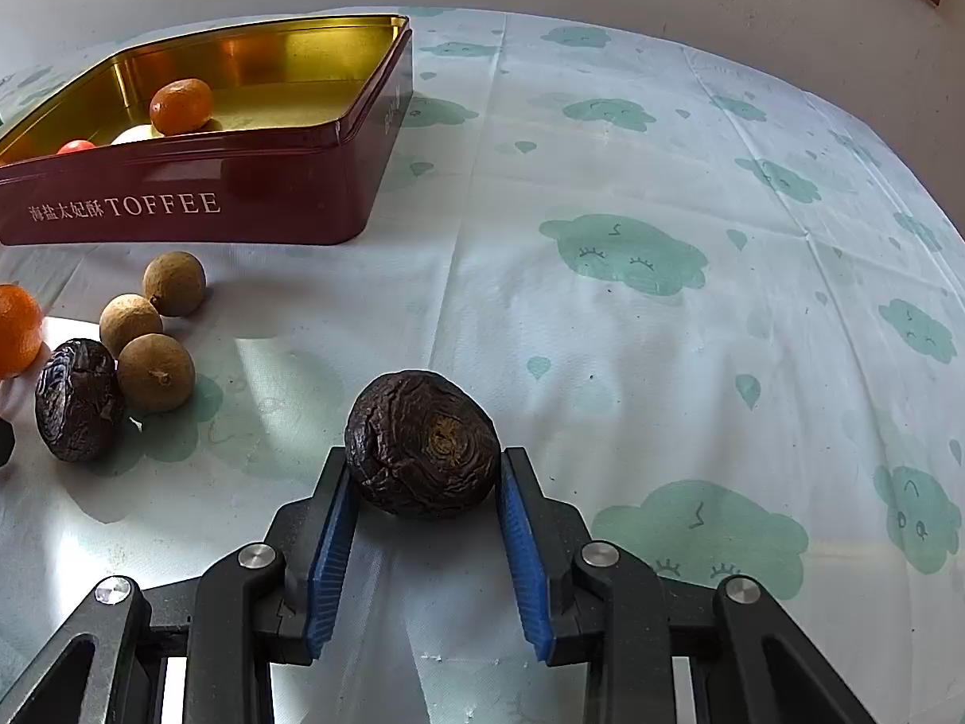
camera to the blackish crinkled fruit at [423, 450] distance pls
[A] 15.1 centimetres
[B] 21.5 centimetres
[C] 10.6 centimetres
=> [C]
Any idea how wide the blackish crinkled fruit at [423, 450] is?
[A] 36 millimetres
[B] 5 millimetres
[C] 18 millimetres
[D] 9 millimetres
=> [A]
